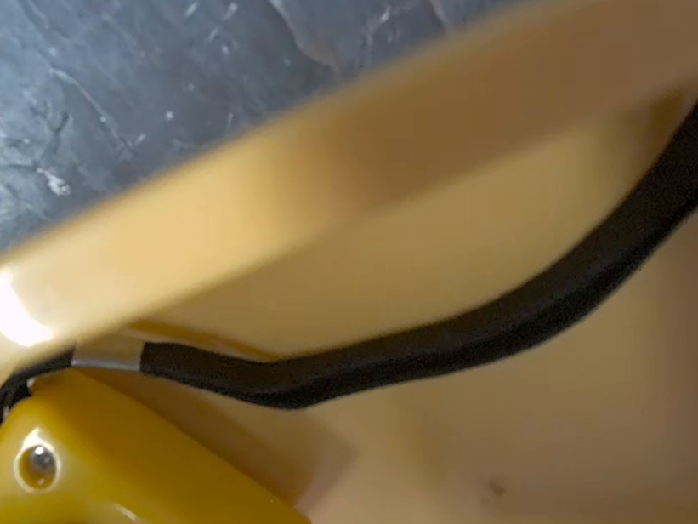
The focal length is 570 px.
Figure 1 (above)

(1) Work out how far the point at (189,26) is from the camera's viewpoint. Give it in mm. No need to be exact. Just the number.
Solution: 84
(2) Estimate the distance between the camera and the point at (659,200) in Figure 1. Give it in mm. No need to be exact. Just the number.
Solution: 100
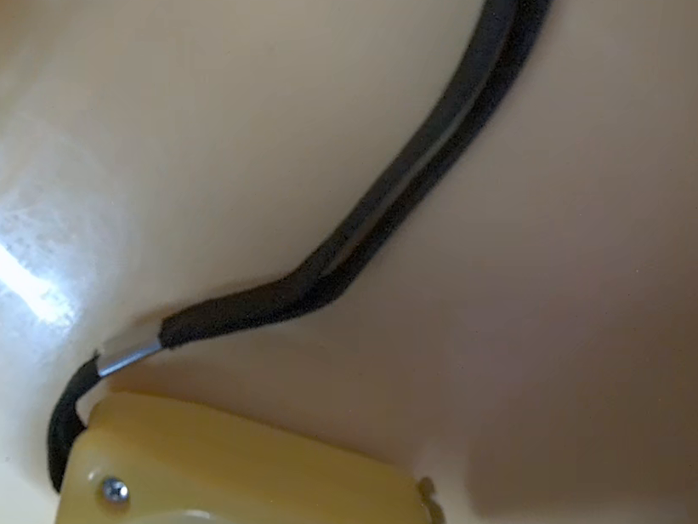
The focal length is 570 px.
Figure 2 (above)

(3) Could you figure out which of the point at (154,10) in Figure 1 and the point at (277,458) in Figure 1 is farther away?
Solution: point at (277,458) in Figure 1
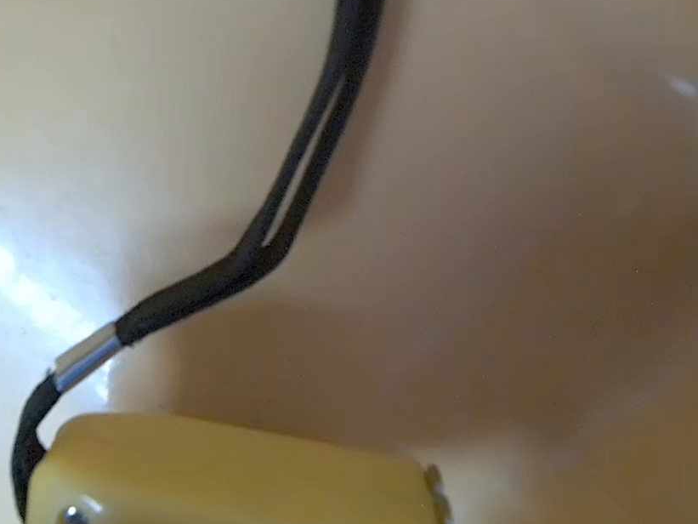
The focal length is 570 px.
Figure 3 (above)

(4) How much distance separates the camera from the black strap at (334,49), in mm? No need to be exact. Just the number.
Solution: 96
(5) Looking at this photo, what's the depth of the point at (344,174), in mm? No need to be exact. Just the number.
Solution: 103
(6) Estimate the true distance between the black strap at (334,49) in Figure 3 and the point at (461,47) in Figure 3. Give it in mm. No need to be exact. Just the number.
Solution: 20
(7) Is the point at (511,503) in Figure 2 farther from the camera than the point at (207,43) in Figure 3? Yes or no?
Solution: Yes.
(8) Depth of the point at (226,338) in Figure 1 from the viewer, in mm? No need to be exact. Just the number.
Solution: 97
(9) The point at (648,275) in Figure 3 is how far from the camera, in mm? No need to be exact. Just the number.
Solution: 116
